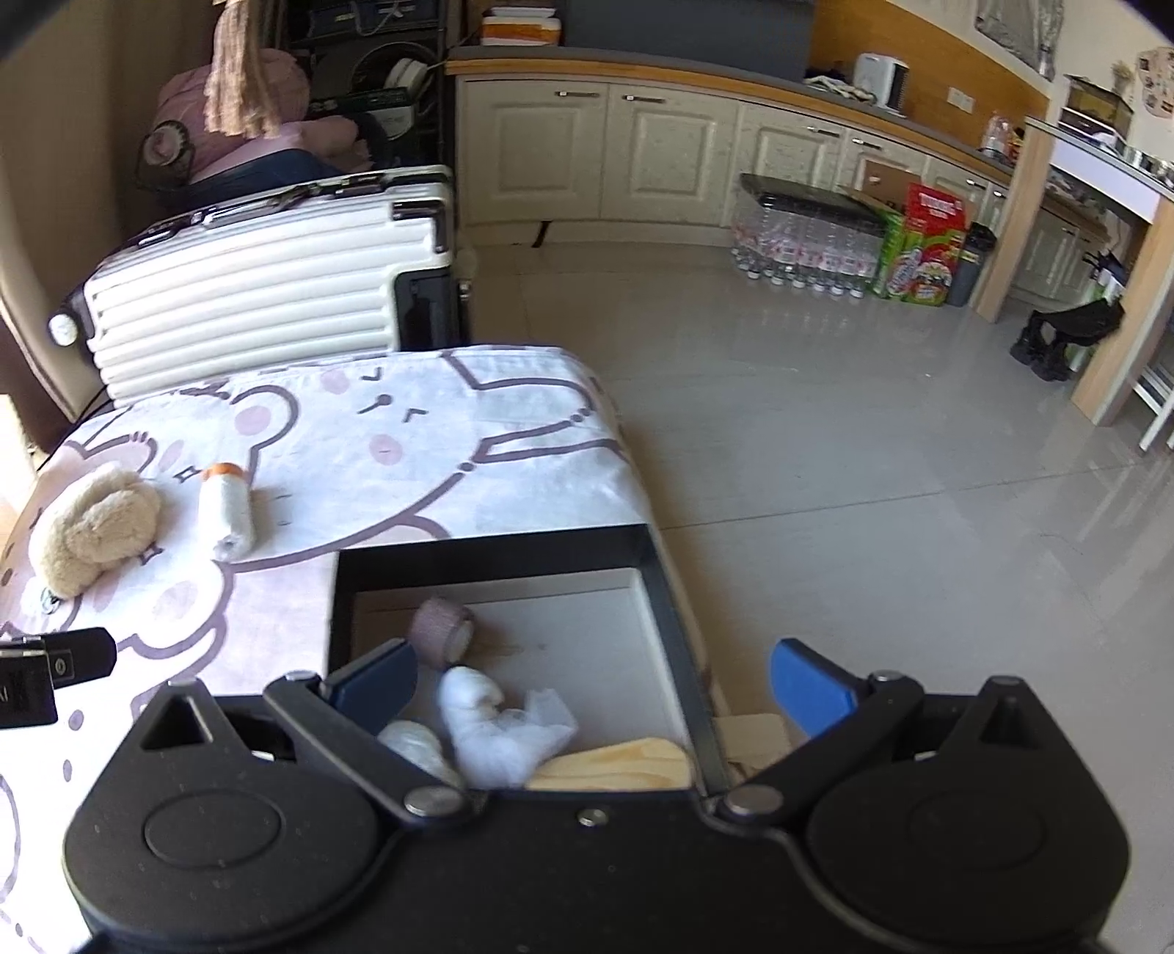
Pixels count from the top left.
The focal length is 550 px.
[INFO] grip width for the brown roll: 3.8cm
